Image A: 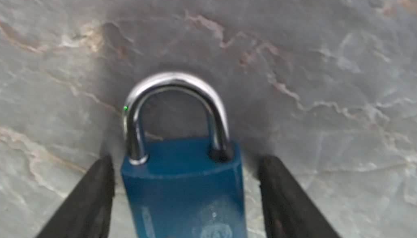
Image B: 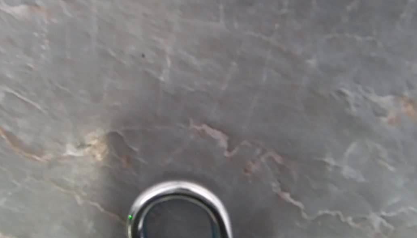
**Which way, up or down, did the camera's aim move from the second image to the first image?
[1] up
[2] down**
[2]

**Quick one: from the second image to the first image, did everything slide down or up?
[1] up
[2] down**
[1]

